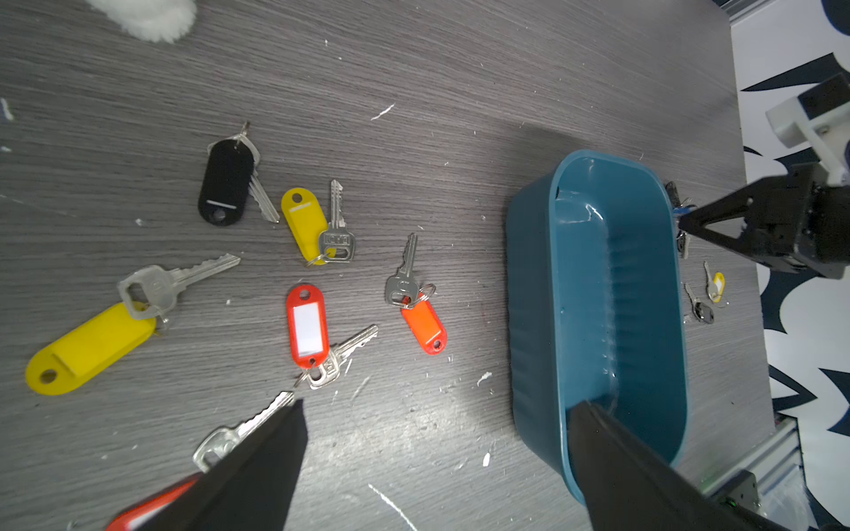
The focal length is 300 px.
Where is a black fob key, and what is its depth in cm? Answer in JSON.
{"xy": [231, 163], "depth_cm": 17.5}
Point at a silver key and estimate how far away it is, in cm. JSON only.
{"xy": [219, 443], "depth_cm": 16.5}
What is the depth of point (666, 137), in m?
0.417
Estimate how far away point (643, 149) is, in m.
0.386
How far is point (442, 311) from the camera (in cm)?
23.6
